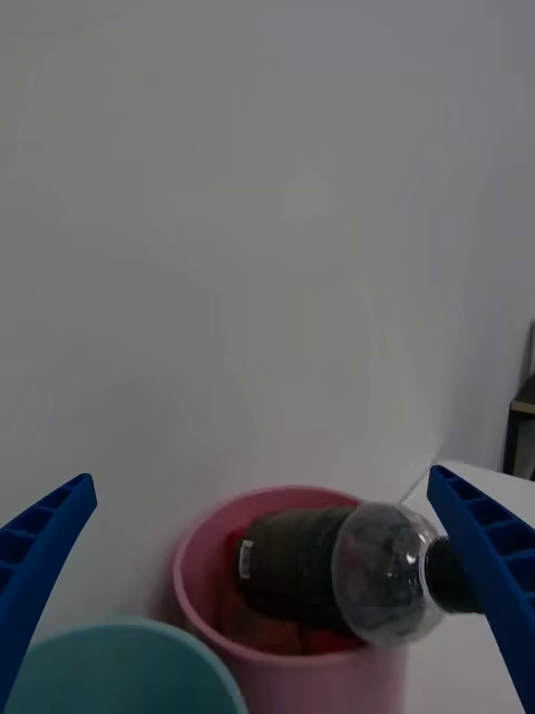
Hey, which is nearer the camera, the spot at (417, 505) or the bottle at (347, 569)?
the bottle at (347, 569)
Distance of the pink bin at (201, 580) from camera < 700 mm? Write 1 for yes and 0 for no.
1
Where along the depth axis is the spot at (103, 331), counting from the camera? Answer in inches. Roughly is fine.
10 in
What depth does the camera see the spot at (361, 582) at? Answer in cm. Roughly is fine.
22 cm
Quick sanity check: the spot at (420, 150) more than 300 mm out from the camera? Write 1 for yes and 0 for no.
1
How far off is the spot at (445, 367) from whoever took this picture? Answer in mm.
786 mm
